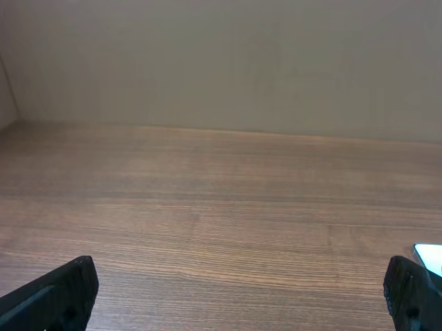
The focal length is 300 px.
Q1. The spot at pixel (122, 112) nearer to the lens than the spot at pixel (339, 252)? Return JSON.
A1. {"value": false}

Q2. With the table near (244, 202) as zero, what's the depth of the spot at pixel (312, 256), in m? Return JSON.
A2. {"value_m": -0.090}

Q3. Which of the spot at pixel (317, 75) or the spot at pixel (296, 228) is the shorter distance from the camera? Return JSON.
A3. {"value": "spot at pixel (296, 228)"}

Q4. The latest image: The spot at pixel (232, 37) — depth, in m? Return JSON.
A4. {"value_m": 0.552}

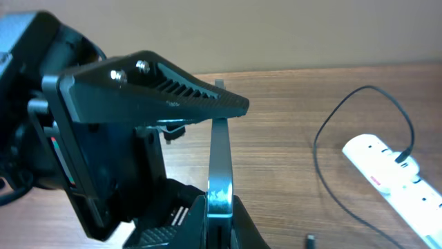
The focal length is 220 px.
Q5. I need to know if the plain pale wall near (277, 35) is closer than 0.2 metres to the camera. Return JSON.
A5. {"value": false}

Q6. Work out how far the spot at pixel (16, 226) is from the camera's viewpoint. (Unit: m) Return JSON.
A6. {"value_m": 0.473}

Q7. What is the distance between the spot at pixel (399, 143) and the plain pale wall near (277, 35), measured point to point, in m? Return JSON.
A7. {"value_m": 0.341}

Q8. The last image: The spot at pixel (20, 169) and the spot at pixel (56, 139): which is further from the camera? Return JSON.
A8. {"value": "spot at pixel (20, 169)"}

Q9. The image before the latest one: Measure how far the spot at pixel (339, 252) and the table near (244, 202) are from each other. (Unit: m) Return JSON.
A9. {"value_m": 0.142}

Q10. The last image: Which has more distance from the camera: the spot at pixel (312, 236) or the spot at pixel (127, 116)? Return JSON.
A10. {"value": "spot at pixel (312, 236)"}

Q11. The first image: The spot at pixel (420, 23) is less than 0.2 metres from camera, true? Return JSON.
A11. {"value": false}

